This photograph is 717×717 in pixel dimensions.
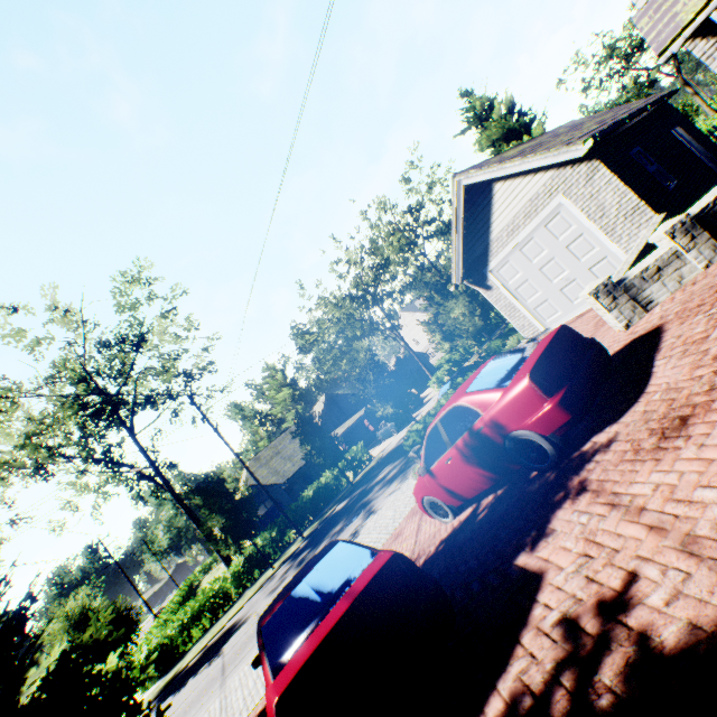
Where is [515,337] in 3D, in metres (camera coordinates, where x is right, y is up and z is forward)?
(5.89, 0.78, 13.41)

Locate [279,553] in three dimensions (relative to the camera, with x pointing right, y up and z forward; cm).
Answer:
(-545, -1349, 2473)

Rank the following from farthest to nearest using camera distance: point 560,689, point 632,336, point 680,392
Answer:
1. point 632,336
2. point 680,392
3. point 560,689

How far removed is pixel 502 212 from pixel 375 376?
876 centimetres

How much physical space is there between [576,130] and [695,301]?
401 inches

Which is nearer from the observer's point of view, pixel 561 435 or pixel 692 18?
pixel 561 435

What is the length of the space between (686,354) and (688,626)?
321 cm

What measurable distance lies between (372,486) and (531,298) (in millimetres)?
13411

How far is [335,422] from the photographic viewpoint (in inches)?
1598

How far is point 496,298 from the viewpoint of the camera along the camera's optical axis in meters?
13.3

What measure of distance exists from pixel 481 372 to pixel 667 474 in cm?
298

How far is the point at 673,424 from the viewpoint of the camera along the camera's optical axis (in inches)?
134

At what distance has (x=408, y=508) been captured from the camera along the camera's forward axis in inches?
500

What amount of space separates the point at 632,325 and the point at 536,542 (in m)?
4.37

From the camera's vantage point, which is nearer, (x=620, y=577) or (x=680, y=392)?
(x=620, y=577)

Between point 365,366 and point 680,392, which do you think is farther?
point 365,366

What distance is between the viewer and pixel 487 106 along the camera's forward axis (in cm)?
2372

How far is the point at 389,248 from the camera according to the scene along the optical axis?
3428 centimetres

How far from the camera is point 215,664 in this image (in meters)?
14.3

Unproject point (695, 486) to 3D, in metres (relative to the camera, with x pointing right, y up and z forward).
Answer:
(2.53, -0.96, 2.69)

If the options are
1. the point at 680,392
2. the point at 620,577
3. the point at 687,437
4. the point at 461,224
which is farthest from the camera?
the point at 461,224

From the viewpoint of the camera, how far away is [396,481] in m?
17.3

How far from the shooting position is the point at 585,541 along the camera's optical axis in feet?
10.8
